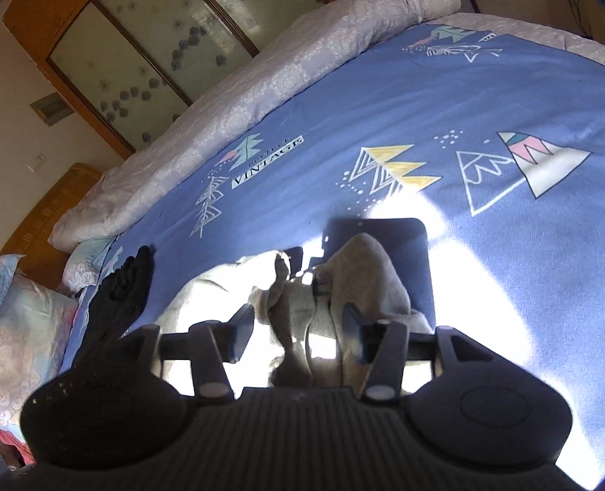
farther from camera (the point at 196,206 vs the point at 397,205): the point at 196,206
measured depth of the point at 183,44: 156.9 cm
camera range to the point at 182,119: 128.7 cm
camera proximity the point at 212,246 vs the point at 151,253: the point at 212,246
